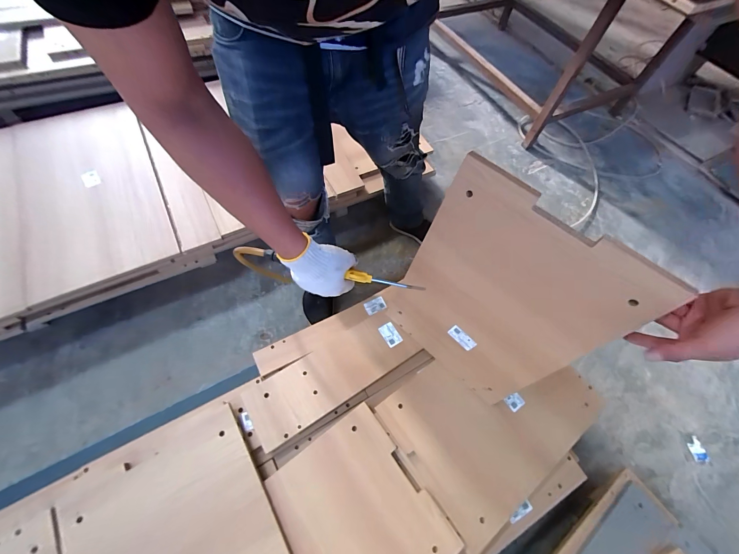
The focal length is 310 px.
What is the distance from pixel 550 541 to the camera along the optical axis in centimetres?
77.6

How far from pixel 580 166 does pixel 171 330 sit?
5.859ft

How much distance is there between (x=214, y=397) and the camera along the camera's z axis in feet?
2.390

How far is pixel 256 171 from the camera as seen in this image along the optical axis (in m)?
0.422

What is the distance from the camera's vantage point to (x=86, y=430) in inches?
31.70

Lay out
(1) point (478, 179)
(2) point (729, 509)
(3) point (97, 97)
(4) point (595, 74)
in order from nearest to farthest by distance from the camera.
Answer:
(1) point (478, 179) < (2) point (729, 509) < (3) point (97, 97) < (4) point (595, 74)

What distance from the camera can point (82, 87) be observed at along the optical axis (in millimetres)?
1210

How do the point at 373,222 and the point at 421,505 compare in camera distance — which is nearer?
the point at 421,505

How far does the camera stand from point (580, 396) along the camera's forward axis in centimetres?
75.6

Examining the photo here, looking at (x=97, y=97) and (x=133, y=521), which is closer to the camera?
(x=133, y=521)

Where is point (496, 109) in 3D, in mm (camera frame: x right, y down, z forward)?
(647, -851, 1588)

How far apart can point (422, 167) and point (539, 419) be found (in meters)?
0.732

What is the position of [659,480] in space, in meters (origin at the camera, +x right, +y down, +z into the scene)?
(0.803, 0.565, 0.864)

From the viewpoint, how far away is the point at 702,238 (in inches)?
49.76

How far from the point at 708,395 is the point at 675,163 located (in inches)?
41.43

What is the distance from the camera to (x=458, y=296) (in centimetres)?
62.6

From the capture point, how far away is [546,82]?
1842mm

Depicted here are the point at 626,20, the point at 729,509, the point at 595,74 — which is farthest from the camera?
the point at 626,20

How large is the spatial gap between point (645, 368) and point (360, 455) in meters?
1.003

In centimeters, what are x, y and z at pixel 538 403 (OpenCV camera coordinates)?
(39.9, 29.7, 73.4)

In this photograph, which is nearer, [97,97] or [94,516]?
[94,516]

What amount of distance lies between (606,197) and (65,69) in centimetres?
220.4

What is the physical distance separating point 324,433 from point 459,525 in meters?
0.324
